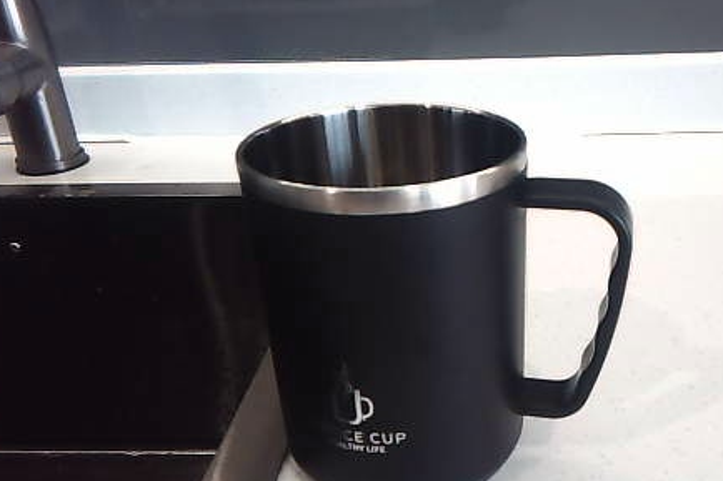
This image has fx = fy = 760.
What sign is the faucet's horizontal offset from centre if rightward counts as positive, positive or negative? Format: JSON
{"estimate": "negative"}
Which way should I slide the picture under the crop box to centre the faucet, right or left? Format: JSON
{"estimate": "right"}
